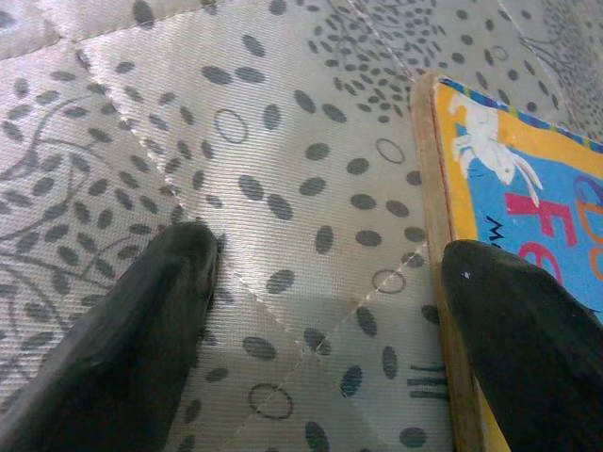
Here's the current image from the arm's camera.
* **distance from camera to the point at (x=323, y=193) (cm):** 12
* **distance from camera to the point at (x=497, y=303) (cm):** 8
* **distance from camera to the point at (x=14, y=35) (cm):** 9
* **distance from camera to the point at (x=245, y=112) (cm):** 11
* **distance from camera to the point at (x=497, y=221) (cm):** 13
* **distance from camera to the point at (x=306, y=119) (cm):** 12
